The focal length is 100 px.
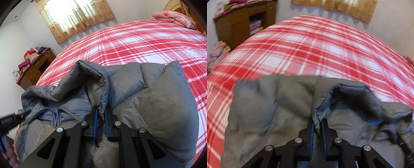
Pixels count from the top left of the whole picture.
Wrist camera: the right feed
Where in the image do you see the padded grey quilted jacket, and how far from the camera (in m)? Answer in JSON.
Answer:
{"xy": [272, 113], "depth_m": 0.118}

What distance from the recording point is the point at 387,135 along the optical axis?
0.364 feet

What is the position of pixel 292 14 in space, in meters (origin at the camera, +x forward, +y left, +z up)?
(1.535, 0.374, 1.388)

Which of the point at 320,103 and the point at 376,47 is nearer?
the point at 320,103

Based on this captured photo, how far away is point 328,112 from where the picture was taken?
0.413 ft

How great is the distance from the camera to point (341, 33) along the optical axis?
48.1 cm

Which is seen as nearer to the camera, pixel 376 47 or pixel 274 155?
pixel 274 155

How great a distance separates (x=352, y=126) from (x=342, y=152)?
73mm

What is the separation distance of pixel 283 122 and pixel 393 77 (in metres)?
0.43

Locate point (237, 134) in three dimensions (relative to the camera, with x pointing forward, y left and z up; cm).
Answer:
(8.9, 10.0, -6.3)

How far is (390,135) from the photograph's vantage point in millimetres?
109

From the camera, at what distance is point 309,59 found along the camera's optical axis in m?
0.24

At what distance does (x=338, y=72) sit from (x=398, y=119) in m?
0.17

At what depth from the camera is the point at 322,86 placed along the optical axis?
0.13 metres

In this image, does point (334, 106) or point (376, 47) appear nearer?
point (334, 106)

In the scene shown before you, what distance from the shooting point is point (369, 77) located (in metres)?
0.25

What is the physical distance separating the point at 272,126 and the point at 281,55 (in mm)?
184

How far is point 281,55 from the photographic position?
237 mm
